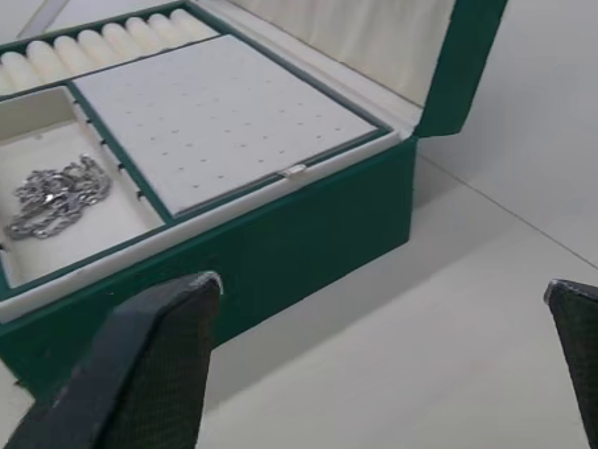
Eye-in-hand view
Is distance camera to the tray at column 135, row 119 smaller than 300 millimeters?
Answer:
yes
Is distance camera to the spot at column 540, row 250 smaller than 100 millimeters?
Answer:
no
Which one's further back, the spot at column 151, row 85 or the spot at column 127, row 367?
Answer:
I think the spot at column 151, row 85.
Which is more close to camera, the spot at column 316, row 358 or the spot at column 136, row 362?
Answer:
The nearer one is the spot at column 136, row 362.
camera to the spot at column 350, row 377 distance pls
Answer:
About 191 millimeters.
